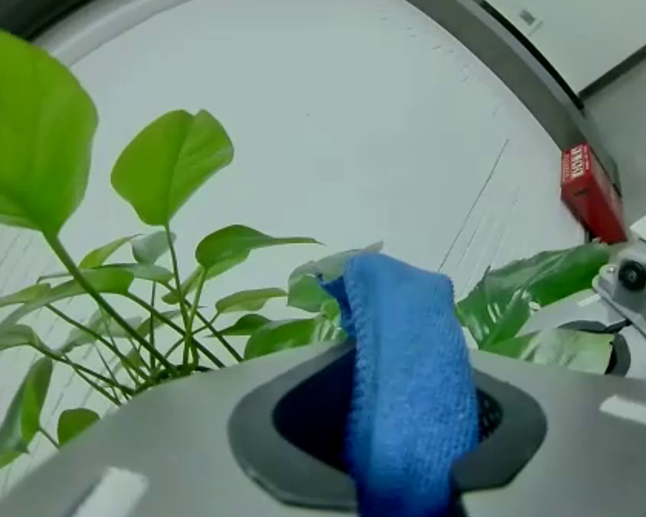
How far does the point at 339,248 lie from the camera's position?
0.618m

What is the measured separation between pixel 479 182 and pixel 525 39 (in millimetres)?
3302

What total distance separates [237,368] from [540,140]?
1.724 m

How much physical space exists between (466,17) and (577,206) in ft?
4.485

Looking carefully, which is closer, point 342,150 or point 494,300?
point 494,300

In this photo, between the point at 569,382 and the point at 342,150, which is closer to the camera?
the point at 569,382

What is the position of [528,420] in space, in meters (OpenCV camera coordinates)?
(0.049, 0.045, 0.040)

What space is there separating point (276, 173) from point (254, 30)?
0.699 m

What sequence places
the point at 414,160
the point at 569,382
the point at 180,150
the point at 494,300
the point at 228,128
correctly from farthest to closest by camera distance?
1. the point at 414,160
2. the point at 228,128
3. the point at 494,300
4. the point at 180,150
5. the point at 569,382

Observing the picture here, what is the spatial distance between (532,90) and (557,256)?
1530 mm

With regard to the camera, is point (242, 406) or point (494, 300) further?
point (494, 300)

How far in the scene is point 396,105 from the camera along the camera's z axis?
2.401ft

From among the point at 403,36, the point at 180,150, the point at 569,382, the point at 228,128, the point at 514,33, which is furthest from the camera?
the point at 514,33

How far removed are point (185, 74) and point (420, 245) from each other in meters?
0.973

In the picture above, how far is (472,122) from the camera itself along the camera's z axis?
31.43 inches

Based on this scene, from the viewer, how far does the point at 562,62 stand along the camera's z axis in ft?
4.365

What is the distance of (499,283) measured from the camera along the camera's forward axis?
9.28 inches

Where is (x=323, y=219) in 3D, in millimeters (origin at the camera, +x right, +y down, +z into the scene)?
(0, -105, 623)

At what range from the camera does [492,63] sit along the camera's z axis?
2.876ft

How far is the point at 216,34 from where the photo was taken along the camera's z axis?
65.7 cm

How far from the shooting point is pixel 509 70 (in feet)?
2.726

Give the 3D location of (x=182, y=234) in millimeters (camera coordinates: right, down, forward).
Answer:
(-352, -51, 558)

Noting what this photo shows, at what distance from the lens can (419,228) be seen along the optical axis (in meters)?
0.666
